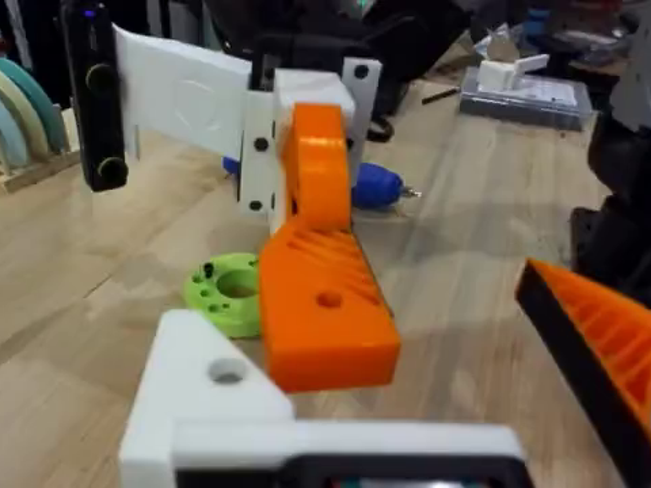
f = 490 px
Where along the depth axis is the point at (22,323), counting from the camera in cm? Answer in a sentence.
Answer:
The distance from the camera to the point at (22,323) comes out to 37.3 centimetres.
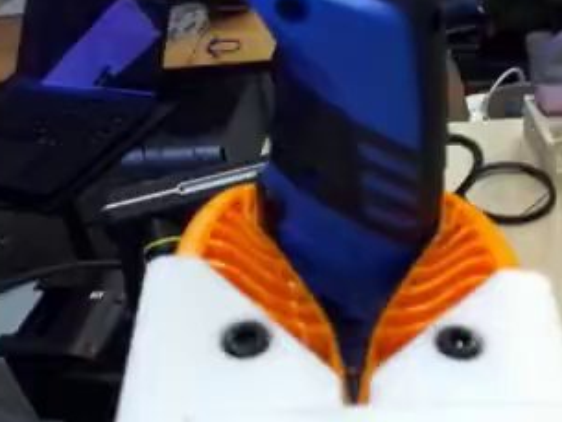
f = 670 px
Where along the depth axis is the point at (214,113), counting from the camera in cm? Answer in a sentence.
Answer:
The distance from the camera to the point at (214,113) comes out to 147.1 centimetres.
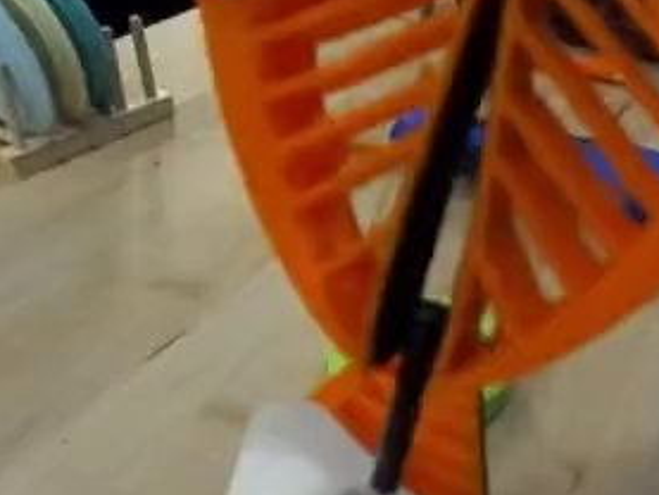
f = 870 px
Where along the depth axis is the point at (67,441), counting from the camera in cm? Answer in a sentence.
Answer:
The distance from the camera to the point at (67,441) comes out to 39.9 centimetres.
